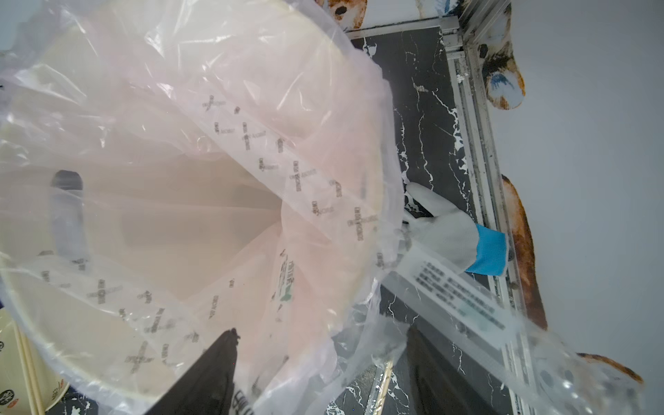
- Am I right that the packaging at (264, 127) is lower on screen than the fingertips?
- No.
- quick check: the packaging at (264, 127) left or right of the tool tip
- Left.
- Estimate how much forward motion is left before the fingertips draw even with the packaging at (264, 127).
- 0.073 m.
